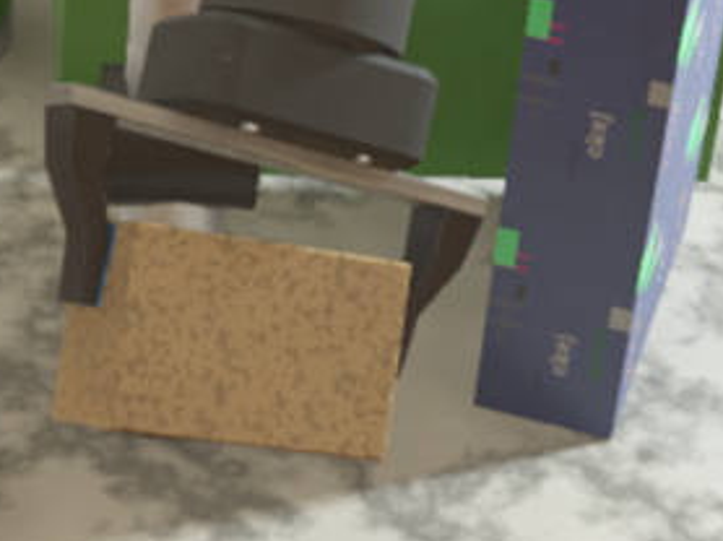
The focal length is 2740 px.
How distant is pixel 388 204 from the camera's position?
4.051 feet

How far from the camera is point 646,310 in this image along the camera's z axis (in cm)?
112.9

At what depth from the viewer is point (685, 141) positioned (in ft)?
3.682

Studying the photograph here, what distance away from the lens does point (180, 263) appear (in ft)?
2.327

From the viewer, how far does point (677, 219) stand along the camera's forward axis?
118.0cm

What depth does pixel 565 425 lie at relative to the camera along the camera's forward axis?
111.1 centimetres

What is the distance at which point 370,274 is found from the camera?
0.735 metres

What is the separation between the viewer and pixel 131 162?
1.015 meters
